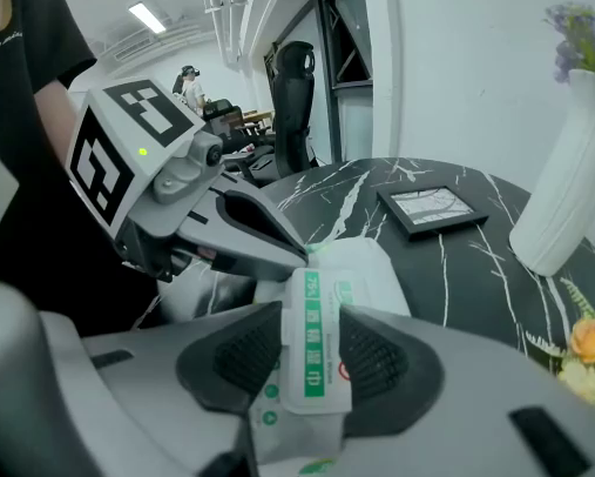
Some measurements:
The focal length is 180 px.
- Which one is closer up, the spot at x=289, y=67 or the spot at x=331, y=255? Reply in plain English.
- Between the spot at x=289, y=67 and the spot at x=331, y=255, the one that comes first in depth is the spot at x=331, y=255.
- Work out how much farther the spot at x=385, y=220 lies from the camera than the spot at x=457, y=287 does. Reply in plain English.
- Measured from the camera, the spot at x=385, y=220 sits behind the spot at x=457, y=287 by 9.7cm.
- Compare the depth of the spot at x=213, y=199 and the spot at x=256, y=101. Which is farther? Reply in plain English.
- Between the spot at x=213, y=199 and the spot at x=256, y=101, the one lying at greater depth is the spot at x=256, y=101.
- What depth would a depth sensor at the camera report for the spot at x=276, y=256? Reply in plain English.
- Seen from the camera, the spot at x=276, y=256 lies at a depth of 13.7cm.
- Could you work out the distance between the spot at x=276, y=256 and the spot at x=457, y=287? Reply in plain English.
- The distance separating the spot at x=276, y=256 and the spot at x=457, y=287 is roughly 19.4cm.
